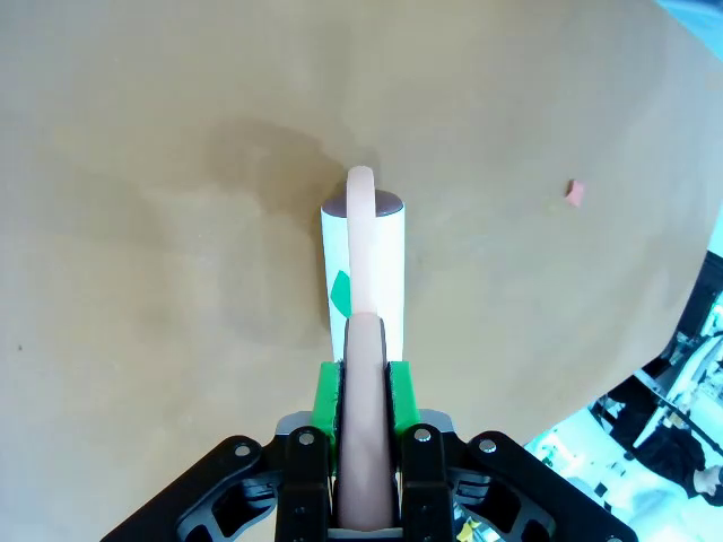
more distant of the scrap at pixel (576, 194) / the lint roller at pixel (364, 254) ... the scrap
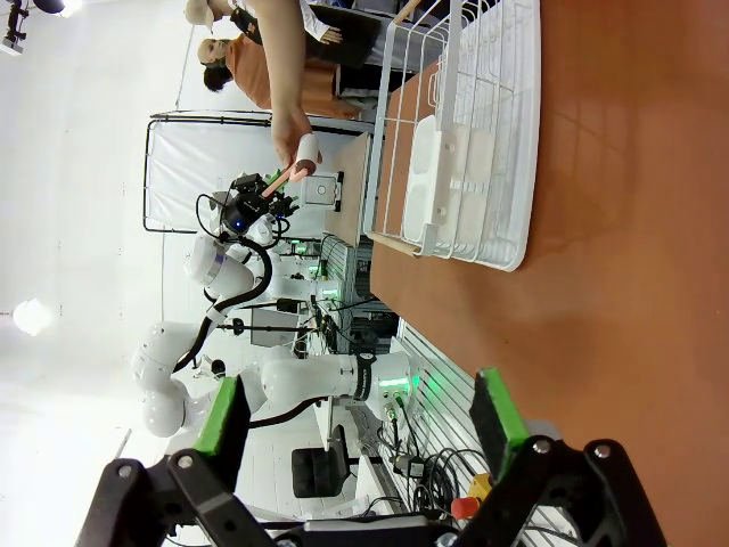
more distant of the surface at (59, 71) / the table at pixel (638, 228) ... the surface at (59, 71)
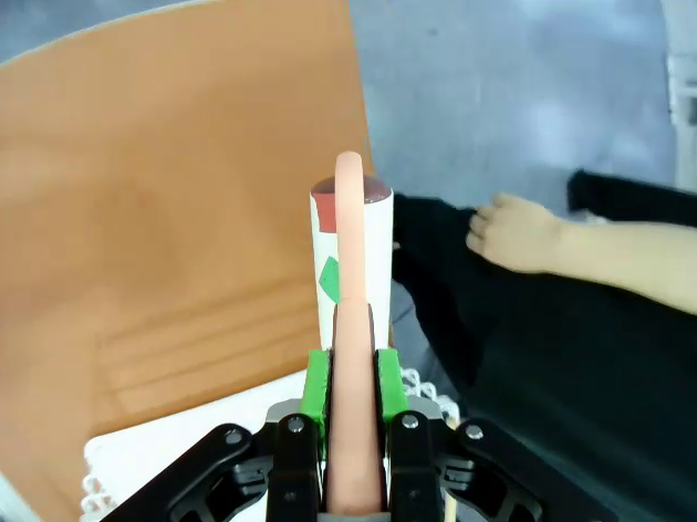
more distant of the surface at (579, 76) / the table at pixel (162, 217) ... the surface at (579, 76)
